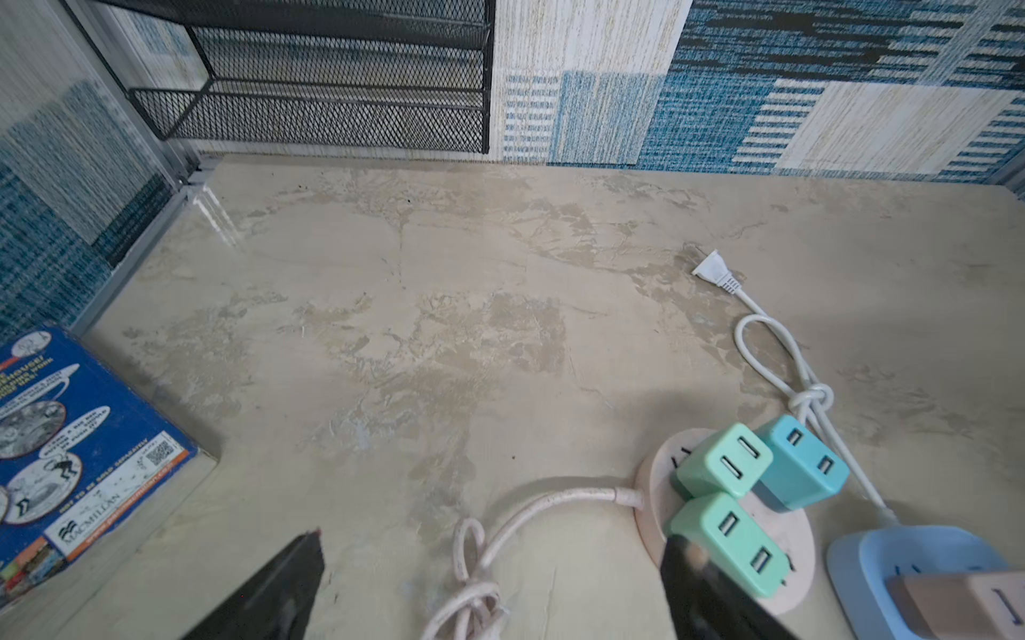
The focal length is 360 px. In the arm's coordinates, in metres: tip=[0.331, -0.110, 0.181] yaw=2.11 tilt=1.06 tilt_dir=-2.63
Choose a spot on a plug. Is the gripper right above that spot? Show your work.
Plug: pixel (727, 463)
Going straight down, the gripper lands at: (478, 548)
Offset right in the image: about 0.140 m
Offset up in the image: about 0.035 m
Image right, in the arm's axes = (cos(yaw), sin(yaw)) = (cos(2.11), sin(2.11)) = (-0.513, 0.858)
Image up, in the arm's axes = (-sin(yaw), cos(yaw)) = (-0.858, -0.513)
Move = offset right * image right + offset up * image up = 0.140 * (-0.513, 0.858) + 0.035 * (-0.858, -0.513) = (-0.102, 0.102) m
New position = tip + move = (0.331, -0.110) + (-0.102, 0.102) = (0.229, -0.008) m
Length of the move = sqrt((-0.102)^2 + 0.102^2) = 0.144 m
Lined up (within 0.02 m)? 0.144 >= 0.02, so no
